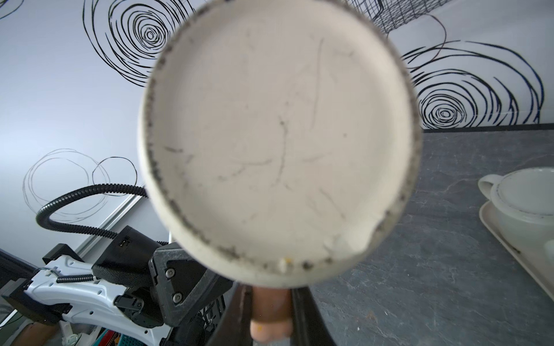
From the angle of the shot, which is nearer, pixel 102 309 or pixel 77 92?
pixel 102 309

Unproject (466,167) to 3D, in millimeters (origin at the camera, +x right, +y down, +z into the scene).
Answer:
(395, -8, 389)

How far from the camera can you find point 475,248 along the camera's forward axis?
301 mm

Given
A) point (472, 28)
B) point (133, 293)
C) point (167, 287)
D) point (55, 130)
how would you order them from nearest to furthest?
1. point (167, 287)
2. point (133, 293)
3. point (472, 28)
4. point (55, 130)

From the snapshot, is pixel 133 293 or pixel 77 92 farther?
pixel 77 92

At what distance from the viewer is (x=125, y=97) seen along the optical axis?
600 millimetres

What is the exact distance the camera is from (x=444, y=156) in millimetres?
436

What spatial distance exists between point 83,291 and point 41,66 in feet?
1.947

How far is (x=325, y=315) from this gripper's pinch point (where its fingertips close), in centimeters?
37.3

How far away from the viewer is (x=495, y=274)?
26.9cm

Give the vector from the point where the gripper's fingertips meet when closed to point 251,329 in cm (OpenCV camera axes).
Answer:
(-0.5, -0.5, -3.5)

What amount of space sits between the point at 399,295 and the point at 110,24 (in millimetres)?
943

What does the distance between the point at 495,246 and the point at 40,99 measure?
3.396 ft

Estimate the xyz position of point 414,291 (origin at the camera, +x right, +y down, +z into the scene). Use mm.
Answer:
(235, 183, 315)

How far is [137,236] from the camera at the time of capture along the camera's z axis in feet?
0.826

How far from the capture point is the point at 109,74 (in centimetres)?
57.8

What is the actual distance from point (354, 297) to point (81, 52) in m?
0.903

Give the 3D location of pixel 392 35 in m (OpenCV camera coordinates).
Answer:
(0.293, -0.308, 0.464)

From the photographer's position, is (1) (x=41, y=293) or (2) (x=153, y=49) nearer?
(1) (x=41, y=293)

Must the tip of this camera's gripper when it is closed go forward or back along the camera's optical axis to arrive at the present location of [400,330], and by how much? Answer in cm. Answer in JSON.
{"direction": "forward", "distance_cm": 20.1}

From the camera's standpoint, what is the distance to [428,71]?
0.461 m

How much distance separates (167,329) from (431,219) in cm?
52.5

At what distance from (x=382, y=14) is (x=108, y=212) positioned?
926mm

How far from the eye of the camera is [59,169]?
56.2 cm

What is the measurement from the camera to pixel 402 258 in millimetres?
358

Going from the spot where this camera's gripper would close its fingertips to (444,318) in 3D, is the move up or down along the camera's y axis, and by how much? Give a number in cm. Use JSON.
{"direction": "down", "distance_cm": 14.4}

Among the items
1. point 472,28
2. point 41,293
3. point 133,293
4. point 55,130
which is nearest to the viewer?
point 133,293
